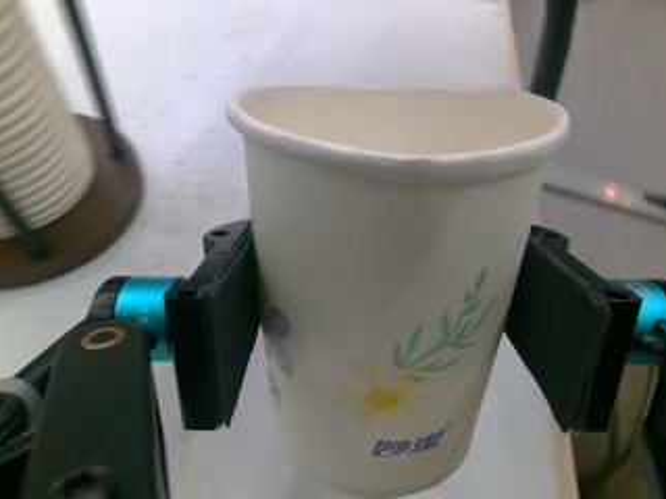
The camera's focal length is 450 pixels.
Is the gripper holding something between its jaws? Yes, it is.
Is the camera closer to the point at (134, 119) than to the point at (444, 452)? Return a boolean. False
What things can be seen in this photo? A white cup with a floral print, black gripper jaws with blue parts, a pale tabletop, and a ridged white object on a round brown base with dark rods.
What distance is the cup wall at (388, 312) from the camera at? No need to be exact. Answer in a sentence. The cup wall at (388, 312) has a depth from the camera of 7 cm.
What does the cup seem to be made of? Paper
